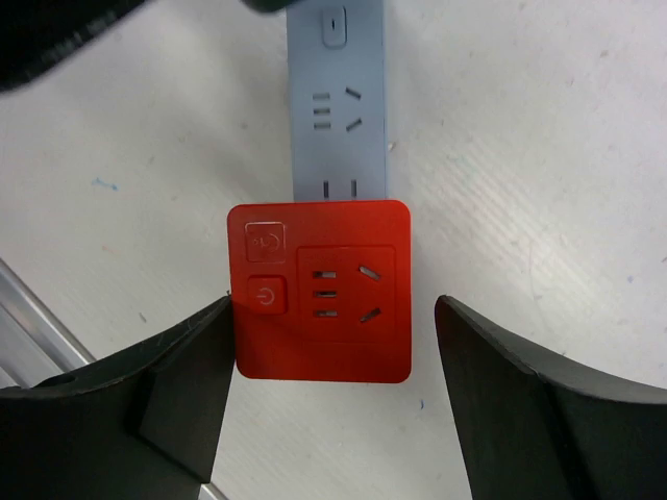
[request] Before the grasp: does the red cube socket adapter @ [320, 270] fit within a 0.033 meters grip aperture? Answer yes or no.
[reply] No.
